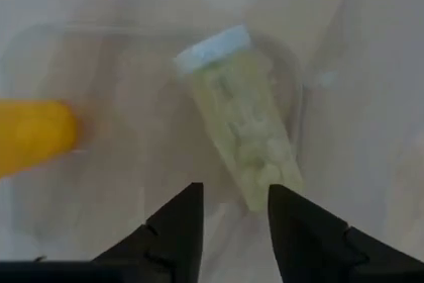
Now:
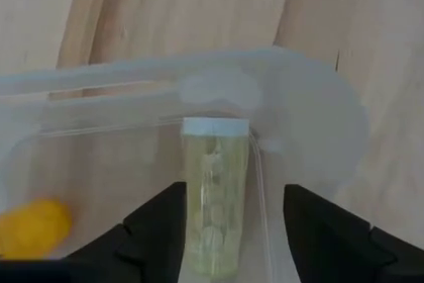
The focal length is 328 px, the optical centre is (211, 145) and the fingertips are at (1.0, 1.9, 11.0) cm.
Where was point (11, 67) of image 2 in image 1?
out of view
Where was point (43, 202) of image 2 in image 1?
[53, 102]
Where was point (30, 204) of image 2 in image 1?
[38, 101]
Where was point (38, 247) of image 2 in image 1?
[38, 148]
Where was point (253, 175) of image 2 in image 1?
[294, 114]
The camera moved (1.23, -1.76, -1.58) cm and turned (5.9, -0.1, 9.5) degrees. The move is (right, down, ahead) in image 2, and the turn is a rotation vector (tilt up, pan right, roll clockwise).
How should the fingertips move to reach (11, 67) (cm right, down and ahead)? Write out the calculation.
Same point in image 1: out of view, so can't triangulate
Depth ≈ 14.3 cm
Right of the camera = (x - centre x) × depth / focal length = (11 - 211) × 14.3 / 328 = -8.7 cm
Down from the camera = (y - centre y) × depth / focal length = (67 - 145) × 14.3 / 328 = -3.4 cm
Offset = (right, down, depth) - fingertips = (-8.7, -3.4, 14.3) - (1.0, 1.9, 11.0) = (-9.7, -5.3, 3.3) cm
Between the fingers? no
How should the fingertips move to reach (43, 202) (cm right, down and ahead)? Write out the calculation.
Same point in image 1: (53, 102)
Lens distortion: small
Without the rotation = (53, 102) rotated by (-5.9, 0.1, -9.5) degrees = (52, 162)
Parallax in y = 162 - 202 = -40 px
Pixels from centre = 162 - 145 = 17 px
Depth = (focal length × move down - pixels from centre × move ahead) / parallax = (328 × (-1.76) - 17 × (-1.58)) / (-40) = (-577.28 - (-26.86)) / (-40) = -550.42 / (-40) = 13.8 cm
Right of the camera = (x - centre x) × depth / focal length = (43 - 211) × 13.8 / 328 = -7.1 cm
Down from the camera = (y - centre y) × depth / focal length = (202 - 145) × 13.8 / 328 = 2.4 cm
Offset = (right, down, depth) - fingertips = (-7.1, 2.4, 13.8) - (1.0, 1.9, 11.0) = (-8.1, 0.5, 2.8) cm
Between the fingers? no
